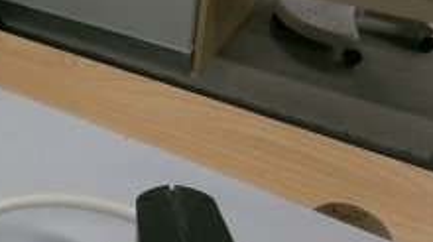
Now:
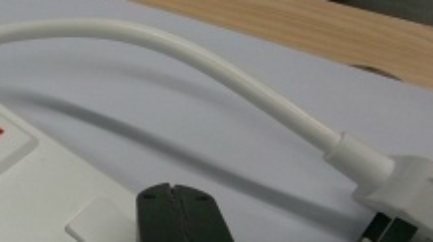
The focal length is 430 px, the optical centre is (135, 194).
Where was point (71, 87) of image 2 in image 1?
[94, 232]
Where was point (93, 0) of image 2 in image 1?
[114, 142]
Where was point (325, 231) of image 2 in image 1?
out of view
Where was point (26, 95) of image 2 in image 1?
[56, 238]
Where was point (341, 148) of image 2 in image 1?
out of view
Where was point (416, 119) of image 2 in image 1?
out of view
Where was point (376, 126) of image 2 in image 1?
out of view
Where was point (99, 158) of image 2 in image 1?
out of view
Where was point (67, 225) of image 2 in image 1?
out of view
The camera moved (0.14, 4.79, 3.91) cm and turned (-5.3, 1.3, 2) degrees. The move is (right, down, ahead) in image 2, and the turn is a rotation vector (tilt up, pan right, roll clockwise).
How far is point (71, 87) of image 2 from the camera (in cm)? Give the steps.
In image 1: (94, 232)
Lens distortion: small
Corrected for the turn = (94, 232) rotated by (5.3, -1.3, -2) degrees = (85, 194)
Disparity in y = 194 - 87 = 107 px
Pixels from centre = 194 - 194 = 0 px
Depth = (focal length × move down - pixels from centre × move ahead) / disparity = (430 × 4.79 - 0 × 3.91) / 107 = (2059.7 - 0) / 107 = 2059.7 / 107 = 19.2 cm
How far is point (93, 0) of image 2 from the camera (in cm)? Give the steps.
In image 1: (114, 142)
Lens distortion: small
Corrected for the turn = (114, 142) rotated by (5.3, -1.3, -2) degrees = (101, 102)
Disparity in y = 102 - 0 = 102 px
Pixels from centre = 102 - 194 = -92 px
Depth = (focal length × move down - pixels from centre × move ahead) / disparity = (430 × 4.79 - (-92) × 3.91) / 102 = (2059.7 - (-359.72)) / 102 = 2419.42 / 102 = 23.7 cm
